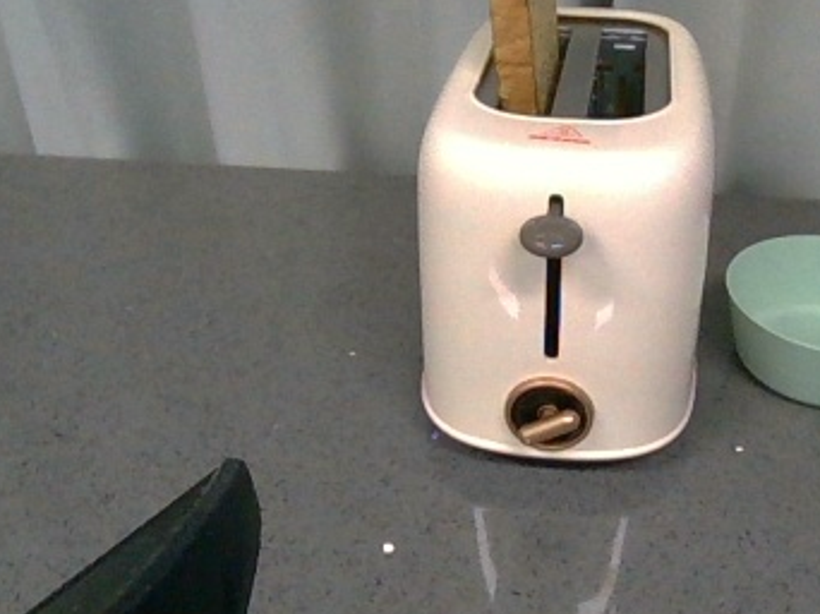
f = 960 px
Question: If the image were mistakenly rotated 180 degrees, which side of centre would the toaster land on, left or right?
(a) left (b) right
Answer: a

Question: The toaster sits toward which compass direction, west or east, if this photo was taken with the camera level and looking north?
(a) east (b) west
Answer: a

